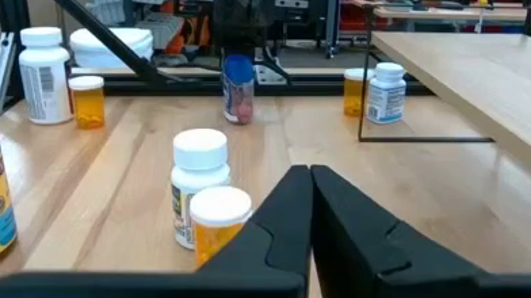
**If a gradient fades the image to black at its bottom edge, which of the white-capped bottle at x=44, y=57 or the white cap at x=198, y=144 would be dimmed more?**
The white cap

**For a person standing opposite the camera and facing it, which side of the white-capped bottle at x=44, y=57 is the white cap at x=198, y=144 on from their point of view, left or right?**
Left

**Excluding the object nearer the right edge of the view, which one remains, the white cap at x=198, y=144 or the white-capped bottle at x=44, y=57?**
The white-capped bottle

